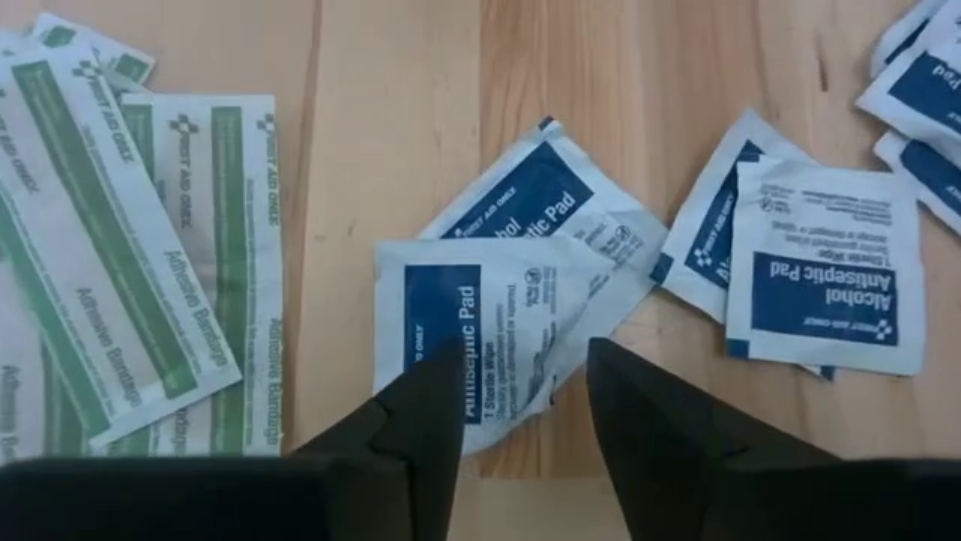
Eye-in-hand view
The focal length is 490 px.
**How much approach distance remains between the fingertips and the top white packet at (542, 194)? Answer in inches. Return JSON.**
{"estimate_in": 1.1}

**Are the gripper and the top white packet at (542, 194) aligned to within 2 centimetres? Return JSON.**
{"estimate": false}

